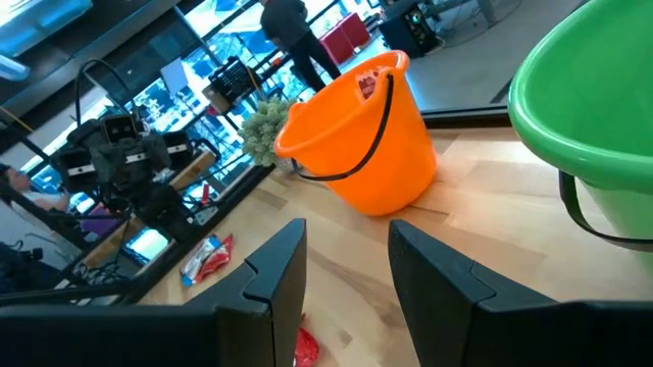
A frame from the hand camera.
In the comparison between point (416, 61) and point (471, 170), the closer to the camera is point (471, 170).
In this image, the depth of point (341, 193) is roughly 35.9 centimetres.
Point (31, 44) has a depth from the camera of 360.5 centimetres.
